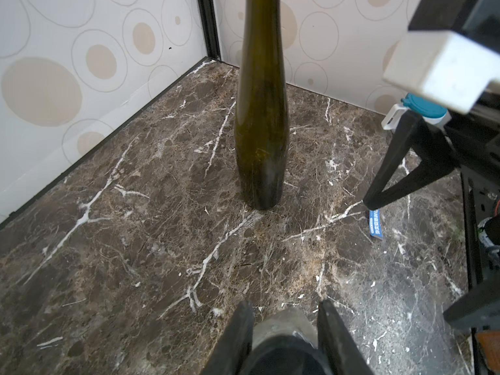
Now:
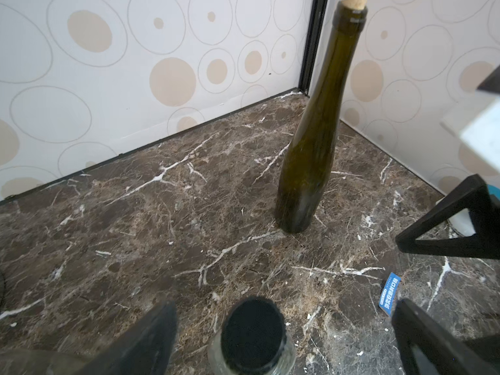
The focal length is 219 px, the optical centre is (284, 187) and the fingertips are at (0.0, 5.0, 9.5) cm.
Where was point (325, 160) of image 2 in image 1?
[282, 122]
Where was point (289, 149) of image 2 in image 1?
[235, 125]
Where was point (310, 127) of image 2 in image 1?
[254, 93]
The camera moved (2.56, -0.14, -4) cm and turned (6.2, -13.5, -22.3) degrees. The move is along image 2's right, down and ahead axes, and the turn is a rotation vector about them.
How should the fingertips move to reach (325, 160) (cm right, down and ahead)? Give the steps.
Same point in image 1: (282, 122)
Lens distortion: small
Corrected for the turn = (282, 122) rotated by (-6.2, 13.5, 22.3) degrees = (354, 159)
Parallax in x = 354 - 325 = 29 px
Pixels from centre = 354 - 284 = 70 px
Depth = (focal length * move right - pixels from centre * move ahead) / parallax = (219 * 2.56 - 70 * (-4)) / 29 = (560.64 - (-280)) / 29 = 840.64 / 29 = 29.0 cm
Right of the camera ≈ 5.5 cm
Down from the camera ≈ -3.3 cm
From the fingertips = (right, down, depth) - fingertips = (5.5, -3.3, 29.0) - (0.0, 5.0, 9.5) = (5.5, -8.3, 19.5) cm
If I closed now, would that point be between the fingertips? no
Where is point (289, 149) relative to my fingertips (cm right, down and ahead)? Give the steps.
Same point in image 1: (235, 125)
Lens distortion: small, but non-square pixels can throw off triangulation
Depth by eye ≈ 31.2 cm
Right of the camera ≈ 0.8 cm
Down from the camera ≈ -5.0 cm
From the fingertips = (right, down, depth) - fingertips = (0.8, -5.0, 31.2) - (0.0, 5.0, 9.5) = (0.8, -10.0, 21.7) cm
If I closed now, would that point be between the fingertips? no
